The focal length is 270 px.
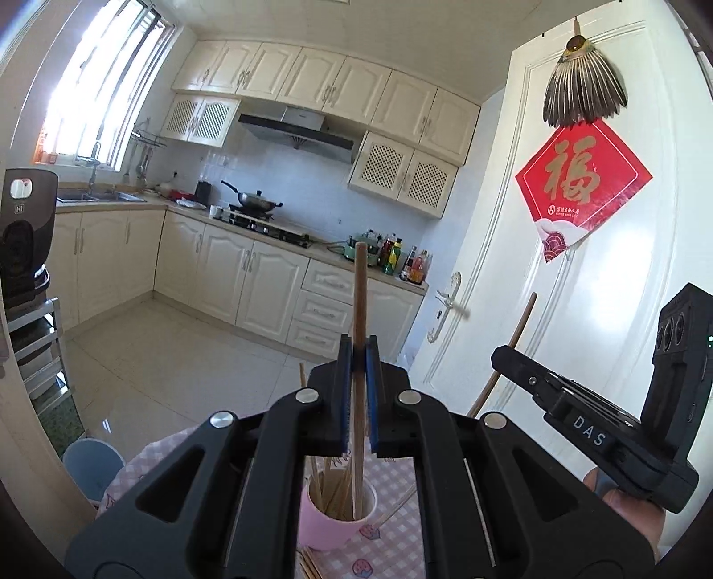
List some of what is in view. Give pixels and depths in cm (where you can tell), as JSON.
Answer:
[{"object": "wooden chopstick", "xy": [360, 290]}, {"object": "blue bin", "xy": [92, 463]}, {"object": "pink cup", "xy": [330, 530]}, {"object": "white door", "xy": [579, 312], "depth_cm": 40.1}, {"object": "pink checked tablecloth", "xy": [392, 548]}]

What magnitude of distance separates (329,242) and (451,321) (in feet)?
5.26

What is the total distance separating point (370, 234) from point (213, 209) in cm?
130.3

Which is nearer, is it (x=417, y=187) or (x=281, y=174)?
(x=417, y=187)

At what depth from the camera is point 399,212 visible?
2.27 meters

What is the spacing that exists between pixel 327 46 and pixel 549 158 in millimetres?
1955

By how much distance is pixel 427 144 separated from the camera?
1.81m

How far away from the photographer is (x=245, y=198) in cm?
189.2

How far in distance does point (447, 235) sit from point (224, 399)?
1.74m

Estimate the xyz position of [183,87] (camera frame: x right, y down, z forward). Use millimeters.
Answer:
(-1524, -1627, 1604)

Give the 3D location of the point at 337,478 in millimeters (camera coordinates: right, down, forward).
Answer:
(-25, 234, 251)

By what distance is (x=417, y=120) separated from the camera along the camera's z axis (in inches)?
69.67

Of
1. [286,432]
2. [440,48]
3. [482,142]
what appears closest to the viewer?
[286,432]

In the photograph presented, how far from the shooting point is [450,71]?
59.18 inches

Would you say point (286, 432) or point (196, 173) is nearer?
point (286, 432)

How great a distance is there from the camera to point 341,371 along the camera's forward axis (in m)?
0.09

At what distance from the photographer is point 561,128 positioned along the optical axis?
499 mm

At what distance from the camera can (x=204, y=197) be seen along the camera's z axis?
6.858ft
